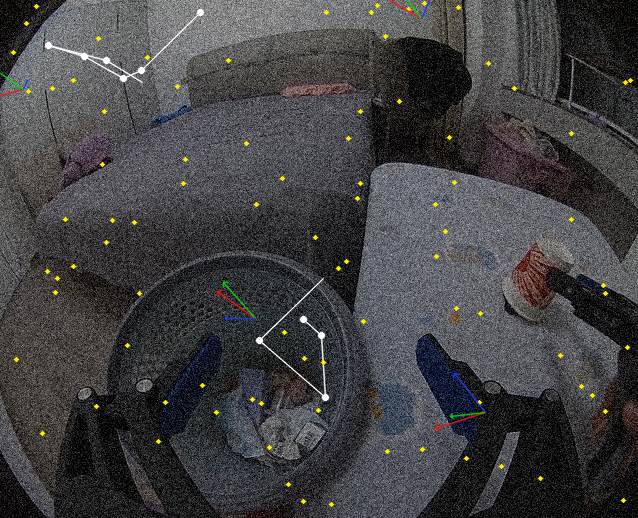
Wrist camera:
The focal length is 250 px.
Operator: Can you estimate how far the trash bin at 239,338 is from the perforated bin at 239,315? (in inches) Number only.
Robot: 1.8
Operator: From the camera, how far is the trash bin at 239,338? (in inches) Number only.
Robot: 13.4
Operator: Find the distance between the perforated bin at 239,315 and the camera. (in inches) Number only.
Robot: 12.6
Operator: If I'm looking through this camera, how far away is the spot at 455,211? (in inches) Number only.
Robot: 13.8
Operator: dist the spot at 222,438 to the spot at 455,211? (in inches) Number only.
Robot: 20.8
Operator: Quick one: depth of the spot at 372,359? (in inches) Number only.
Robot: 7.7
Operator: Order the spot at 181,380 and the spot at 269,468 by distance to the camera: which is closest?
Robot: spot at 181,380
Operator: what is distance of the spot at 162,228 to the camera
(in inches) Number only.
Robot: 15.6
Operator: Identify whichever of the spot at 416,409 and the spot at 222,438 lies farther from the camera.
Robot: spot at 222,438
